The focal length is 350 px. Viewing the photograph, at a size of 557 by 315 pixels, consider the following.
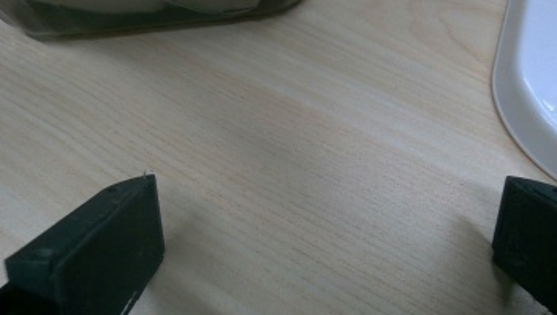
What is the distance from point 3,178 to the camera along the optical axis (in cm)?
11.2

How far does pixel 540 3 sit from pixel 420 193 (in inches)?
3.46

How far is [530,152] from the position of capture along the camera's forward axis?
107mm

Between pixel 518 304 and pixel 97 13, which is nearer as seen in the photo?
pixel 518 304

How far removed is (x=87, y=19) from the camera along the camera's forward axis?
0.422ft

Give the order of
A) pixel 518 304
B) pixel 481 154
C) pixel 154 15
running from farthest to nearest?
pixel 154 15 > pixel 481 154 > pixel 518 304

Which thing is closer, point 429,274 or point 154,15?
point 429,274

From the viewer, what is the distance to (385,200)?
0.103 m

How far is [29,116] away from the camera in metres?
0.124

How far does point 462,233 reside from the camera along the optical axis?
97 millimetres

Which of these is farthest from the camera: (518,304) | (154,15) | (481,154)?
(154,15)

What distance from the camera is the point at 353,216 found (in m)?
0.101

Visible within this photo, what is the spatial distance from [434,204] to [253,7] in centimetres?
9.8

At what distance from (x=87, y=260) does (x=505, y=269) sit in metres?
0.097

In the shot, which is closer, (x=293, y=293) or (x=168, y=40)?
(x=293, y=293)

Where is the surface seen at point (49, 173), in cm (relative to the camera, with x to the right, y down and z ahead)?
(-7.2, 0.5, 11.3)

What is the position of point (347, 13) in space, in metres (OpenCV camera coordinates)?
(0.029, -0.059, 0.141)

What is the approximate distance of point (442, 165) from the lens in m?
0.107

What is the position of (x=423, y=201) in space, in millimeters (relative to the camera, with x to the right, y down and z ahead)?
(44, 13, 102)

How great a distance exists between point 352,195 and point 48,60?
0.407 ft

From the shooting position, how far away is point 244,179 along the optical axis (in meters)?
0.108

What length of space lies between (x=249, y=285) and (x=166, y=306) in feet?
0.073

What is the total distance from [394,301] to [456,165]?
0.048 metres
